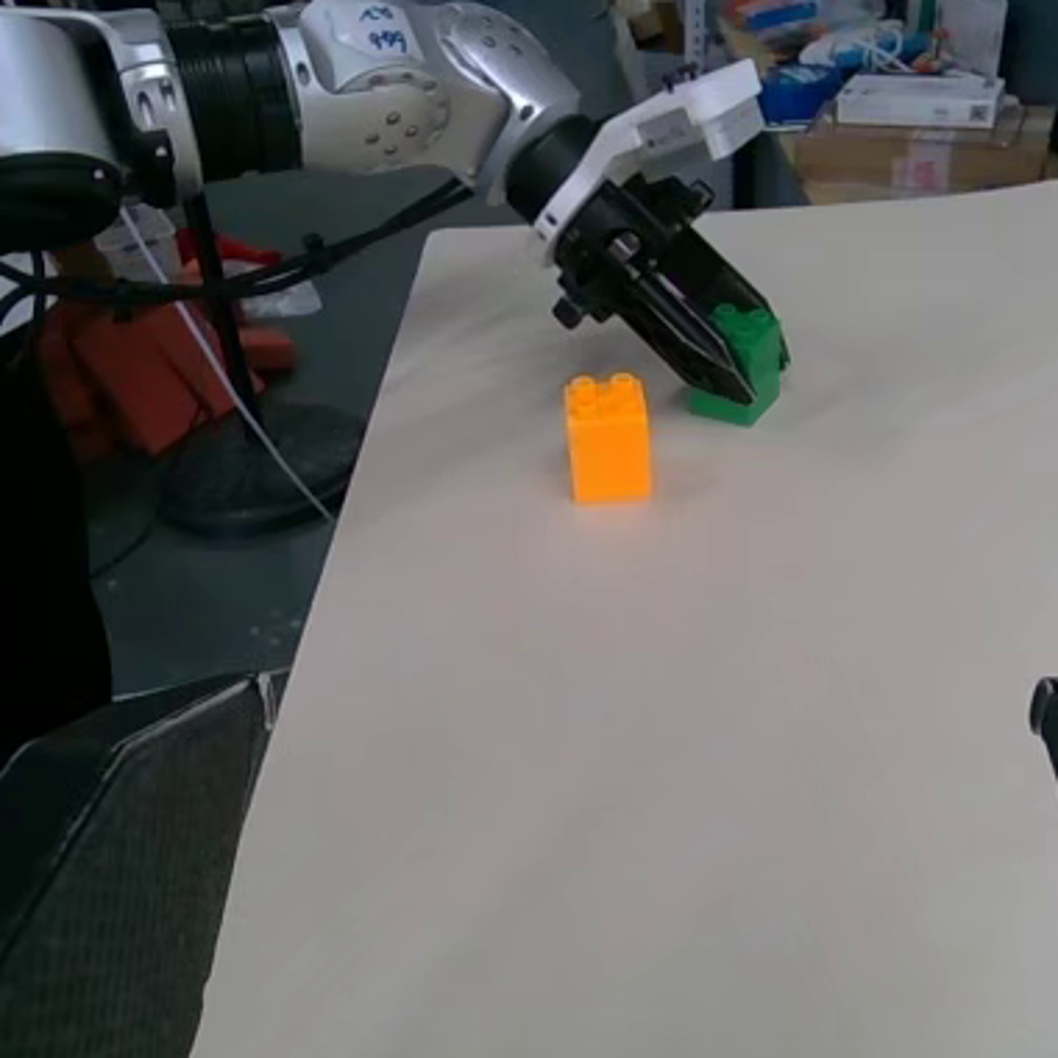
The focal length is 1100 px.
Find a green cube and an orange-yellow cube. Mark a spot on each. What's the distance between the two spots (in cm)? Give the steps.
Green cube: at (761, 360), depth ≈ 45.9 cm
Orange-yellow cube: at (611, 441), depth ≈ 42.5 cm
Gap across the image ≈ 7.5 cm
Depth gap = 45.9 - 42.5 = 3.4 cm
Straight-line distance = sqrt(gap across the image^2 + depth gap^2) = sqrt(7.5^2 + 3.4^2) = 8.2 cm
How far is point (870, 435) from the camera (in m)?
0.47
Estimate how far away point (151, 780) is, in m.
0.08
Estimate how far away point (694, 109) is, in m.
0.42
